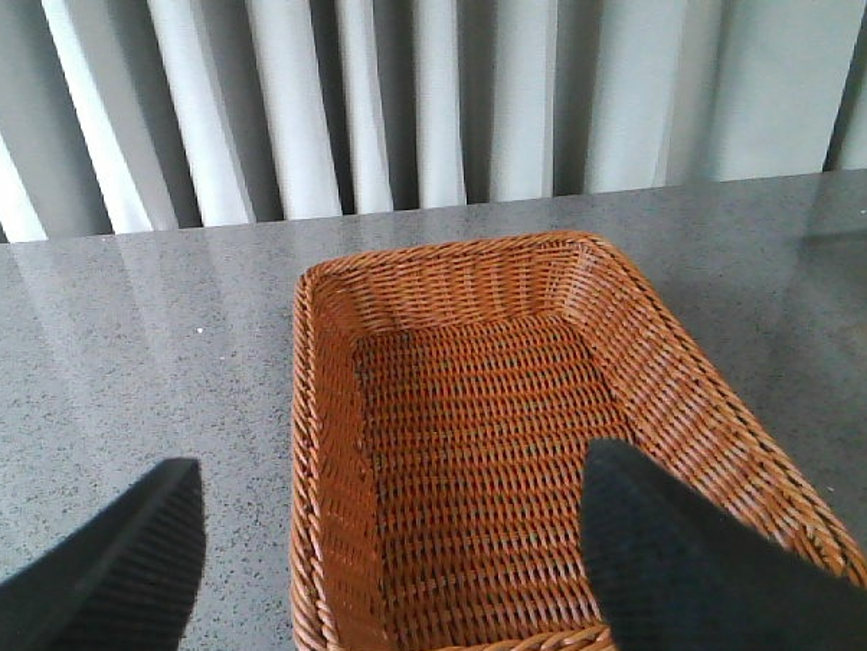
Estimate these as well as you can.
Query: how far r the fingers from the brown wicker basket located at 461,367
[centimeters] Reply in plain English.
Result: Measured from the fingertips, the brown wicker basket located at 461,367 is 38.1 centimeters away.
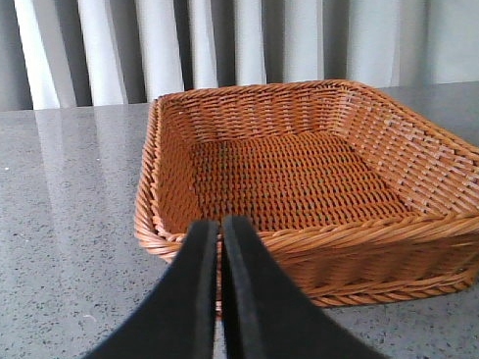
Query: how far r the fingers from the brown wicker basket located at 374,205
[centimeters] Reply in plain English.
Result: Measured from the fingertips, the brown wicker basket located at 374,205 is 29.0 centimeters away.
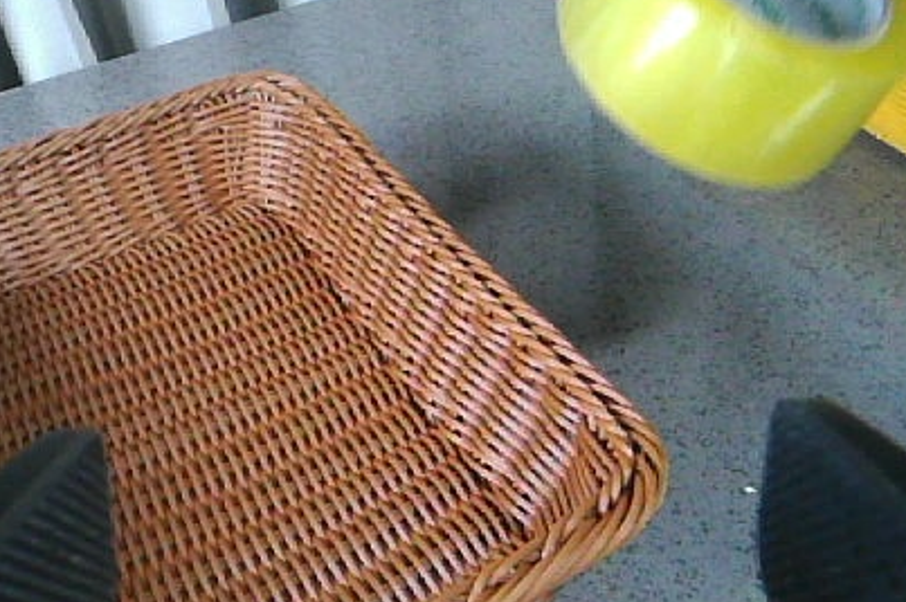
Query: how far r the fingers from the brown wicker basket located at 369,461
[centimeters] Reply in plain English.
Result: Measured from the fingertips, the brown wicker basket located at 369,461 is 29.8 centimeters away.
